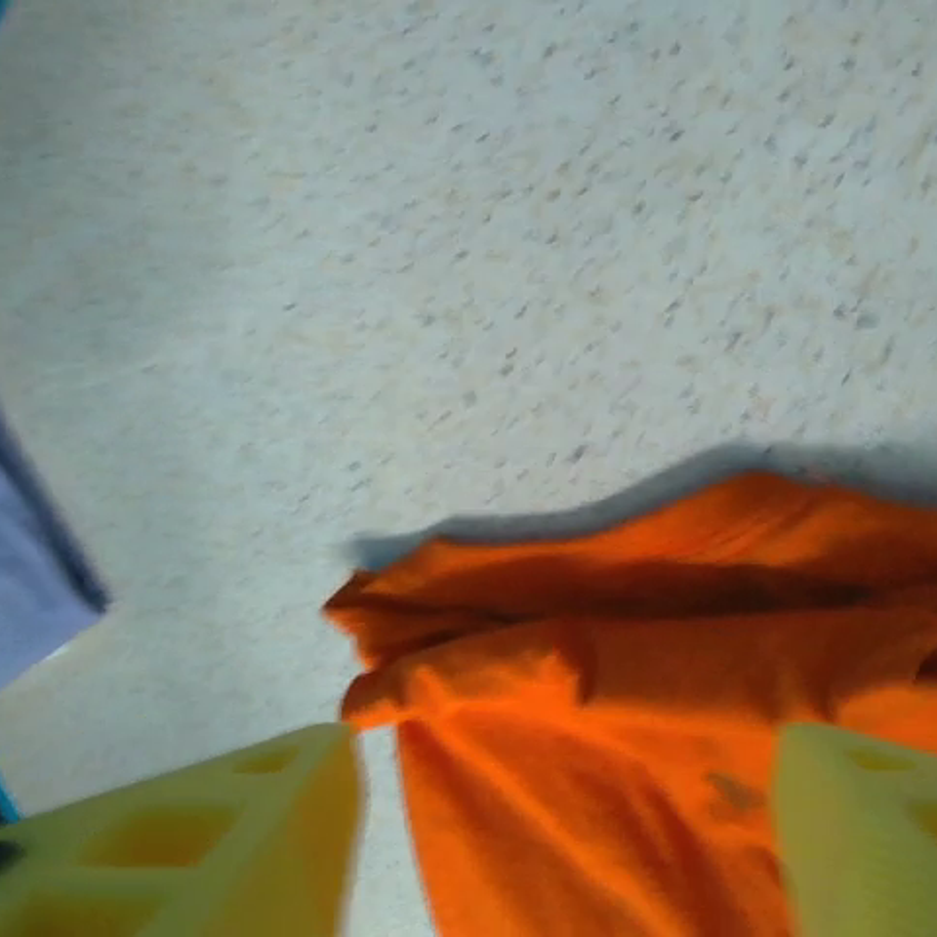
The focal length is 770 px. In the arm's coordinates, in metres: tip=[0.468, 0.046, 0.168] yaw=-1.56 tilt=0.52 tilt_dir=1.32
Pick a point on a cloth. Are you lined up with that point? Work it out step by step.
Cloth: at (588, 693)
Going straight down, the gripper lands at: (825, 442)
Gap right in the image ≈ -0.057 m
Gap up in the image ≈ -0.080 m
Image right, in the arm's axes = (cos(yaw), sin(yaw)) = (cos(-1.56), sin(-1.56)) = (0.011, -1.000)
Image up, in the arm's axes = (-sin(yaw), cos(yaw)) = (1.000, 0.011)
Move = gap right · image right + gap up · image up = -0.057 · (0.011, -1.000) + (-0.080) · (1.000, 0.011) = (-0.081, 0.056) m
Target = tip + move = (0.468, 0.046) + (-0.081, 0.056) = (0.387, 0.102) m
Length of the move = √((-0.081)² + 0.056²) = 0.098 m
Lined up (within 0.02 m)? 0.098 ≥ 0.02, so no
